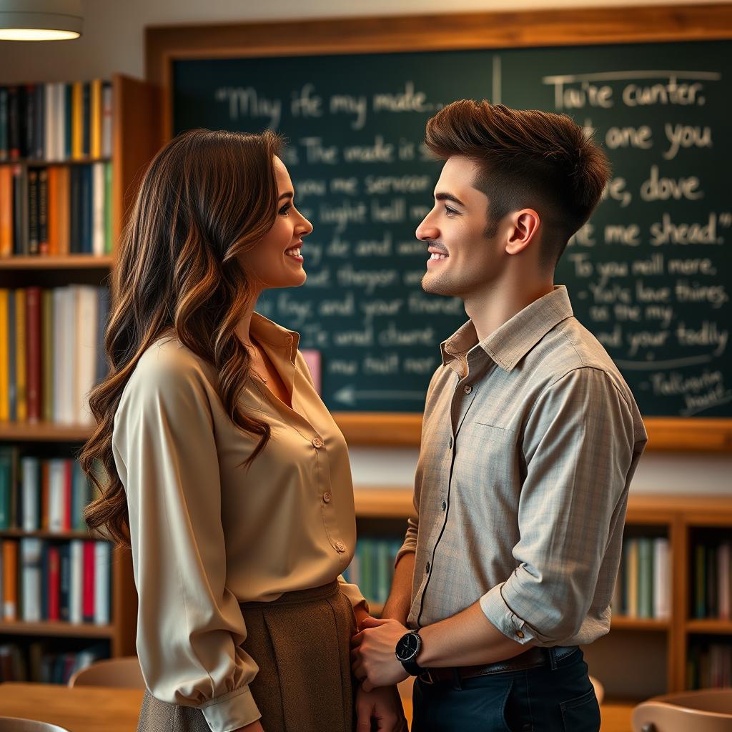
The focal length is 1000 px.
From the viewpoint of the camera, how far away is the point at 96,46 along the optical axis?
3.51 meters

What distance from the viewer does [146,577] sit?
1.39 m

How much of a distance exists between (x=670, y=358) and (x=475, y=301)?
1.84 meters

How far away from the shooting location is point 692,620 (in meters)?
3.08

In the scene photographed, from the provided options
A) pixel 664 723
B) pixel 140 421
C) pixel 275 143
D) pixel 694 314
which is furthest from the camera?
pixel 694 314

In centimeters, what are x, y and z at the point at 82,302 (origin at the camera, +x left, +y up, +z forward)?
(94, 21, 331)

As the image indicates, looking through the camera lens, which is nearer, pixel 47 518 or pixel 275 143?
pixel 275 143

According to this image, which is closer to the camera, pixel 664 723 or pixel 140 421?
pixel 140 421

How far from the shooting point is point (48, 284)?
11.8ft

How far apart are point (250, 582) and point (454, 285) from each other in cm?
56

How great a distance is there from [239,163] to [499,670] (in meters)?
0.86

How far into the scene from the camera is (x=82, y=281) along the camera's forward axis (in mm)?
3541

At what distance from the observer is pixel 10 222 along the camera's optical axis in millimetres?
3338

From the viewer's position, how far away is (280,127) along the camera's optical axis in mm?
3418

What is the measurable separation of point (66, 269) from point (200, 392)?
2334 millimetres

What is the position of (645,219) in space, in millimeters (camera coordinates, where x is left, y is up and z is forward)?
(-906, 475, 3236)

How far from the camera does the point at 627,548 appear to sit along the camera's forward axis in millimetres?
3127

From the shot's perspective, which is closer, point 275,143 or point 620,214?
point 275,143

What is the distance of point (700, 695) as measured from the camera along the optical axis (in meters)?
2.20

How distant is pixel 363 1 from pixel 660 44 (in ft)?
3.21

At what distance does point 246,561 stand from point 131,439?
10.1 inches

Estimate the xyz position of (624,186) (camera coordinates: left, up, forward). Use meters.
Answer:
(-0.84, 0.58, 3.24)

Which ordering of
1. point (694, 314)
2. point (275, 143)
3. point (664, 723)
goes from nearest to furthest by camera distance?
1. point (275, 143)
2. point (664, 723)
3. point (694, 314)
